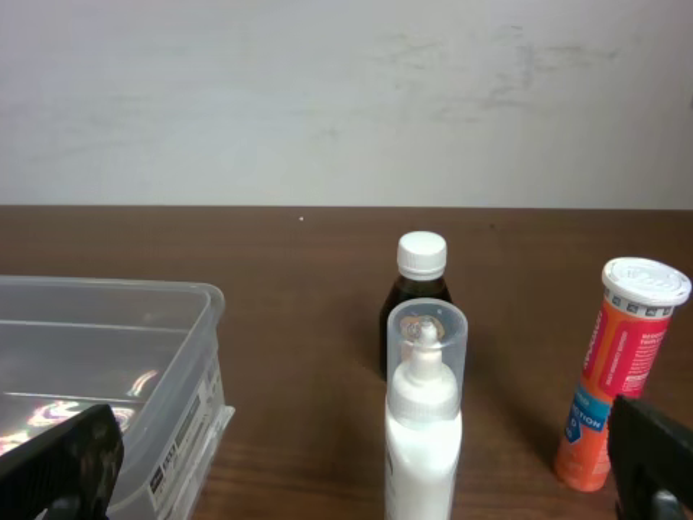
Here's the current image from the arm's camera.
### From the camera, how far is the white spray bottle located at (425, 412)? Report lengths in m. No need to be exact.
about 0.18 meters

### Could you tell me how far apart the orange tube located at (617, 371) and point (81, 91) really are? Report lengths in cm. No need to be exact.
about 67 centimeters

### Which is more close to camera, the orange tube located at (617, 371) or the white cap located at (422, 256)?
the orange tube

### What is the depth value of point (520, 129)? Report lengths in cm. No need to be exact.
about 57 centimeters

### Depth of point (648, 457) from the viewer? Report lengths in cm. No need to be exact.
about 7 centimeters

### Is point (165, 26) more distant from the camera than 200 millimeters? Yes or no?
yes

